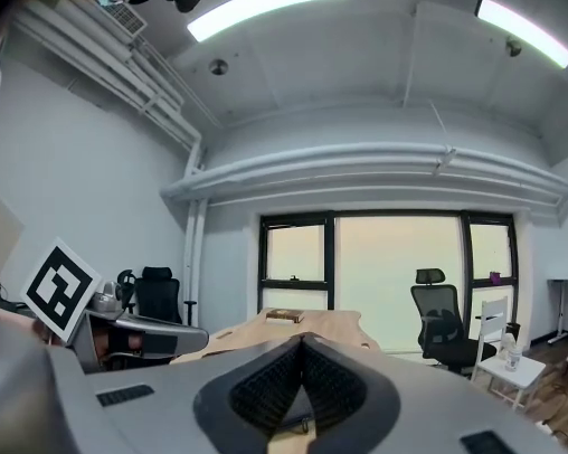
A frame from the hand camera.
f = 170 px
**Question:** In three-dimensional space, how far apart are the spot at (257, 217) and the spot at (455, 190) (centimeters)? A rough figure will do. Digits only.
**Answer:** 228

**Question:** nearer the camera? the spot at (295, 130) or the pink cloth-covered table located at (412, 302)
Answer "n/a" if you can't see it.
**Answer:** n/a

